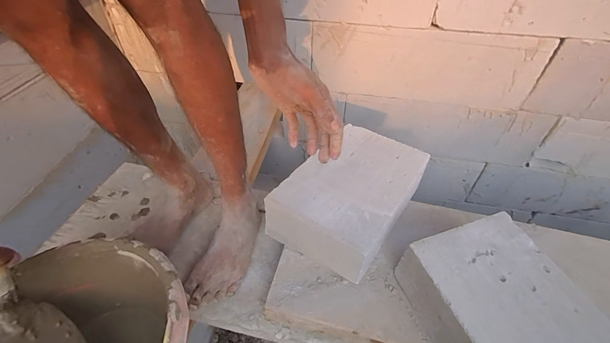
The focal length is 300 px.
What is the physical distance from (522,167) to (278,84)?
102.3cm

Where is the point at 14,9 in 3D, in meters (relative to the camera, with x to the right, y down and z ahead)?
(-0.302, -0.168, 0.311)

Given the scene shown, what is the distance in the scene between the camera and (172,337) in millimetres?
359

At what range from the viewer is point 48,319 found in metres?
0.402

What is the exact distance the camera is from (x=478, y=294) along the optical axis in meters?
0.427

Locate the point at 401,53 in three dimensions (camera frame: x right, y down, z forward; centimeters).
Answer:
(26.2, -32.0, 81.4)

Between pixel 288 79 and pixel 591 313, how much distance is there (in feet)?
1.691

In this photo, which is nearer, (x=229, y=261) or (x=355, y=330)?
(x=355, y=330)

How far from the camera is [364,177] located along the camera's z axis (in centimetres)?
57.8

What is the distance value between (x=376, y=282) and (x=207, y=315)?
303 millimetres

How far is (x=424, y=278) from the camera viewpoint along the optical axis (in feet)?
1.464

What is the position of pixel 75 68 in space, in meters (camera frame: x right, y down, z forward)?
(-0.296, -0.132, 0.386)

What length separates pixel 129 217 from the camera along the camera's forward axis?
65.3 cm

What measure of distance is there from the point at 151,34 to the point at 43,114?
0.581 m

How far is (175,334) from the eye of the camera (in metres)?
0.363

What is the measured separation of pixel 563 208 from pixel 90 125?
1614 millimetres

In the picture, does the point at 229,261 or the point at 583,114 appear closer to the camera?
the point at 229,261

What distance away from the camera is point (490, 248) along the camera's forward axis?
47.4 cm

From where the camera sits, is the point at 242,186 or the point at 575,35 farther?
the point at 575,35

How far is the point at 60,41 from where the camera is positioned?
35.8cm

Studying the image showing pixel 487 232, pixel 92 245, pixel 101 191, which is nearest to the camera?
pixel 92 245

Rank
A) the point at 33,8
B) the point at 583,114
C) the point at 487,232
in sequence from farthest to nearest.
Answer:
1. the point at 583,114
2. the point at 487,232
3. the point at 33,8

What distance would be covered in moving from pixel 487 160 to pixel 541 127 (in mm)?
175
